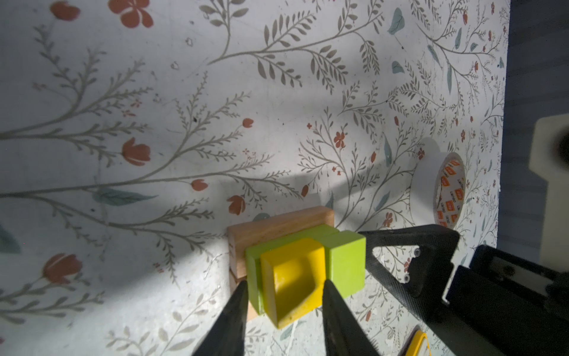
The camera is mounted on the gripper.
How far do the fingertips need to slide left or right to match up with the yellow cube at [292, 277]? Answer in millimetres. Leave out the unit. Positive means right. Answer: 5
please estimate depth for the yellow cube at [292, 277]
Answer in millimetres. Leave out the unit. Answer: 93
